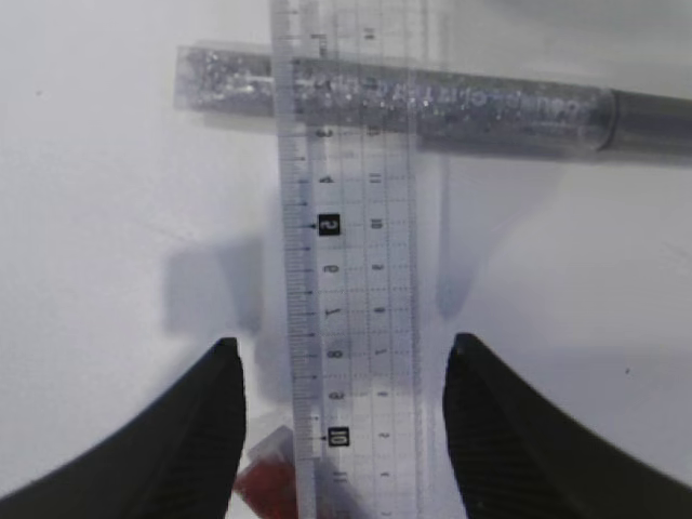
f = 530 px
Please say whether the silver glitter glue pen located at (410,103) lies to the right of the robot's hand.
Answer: yes
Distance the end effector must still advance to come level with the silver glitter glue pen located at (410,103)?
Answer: 18 mm
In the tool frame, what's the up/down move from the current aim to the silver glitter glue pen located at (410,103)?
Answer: 52 mm up
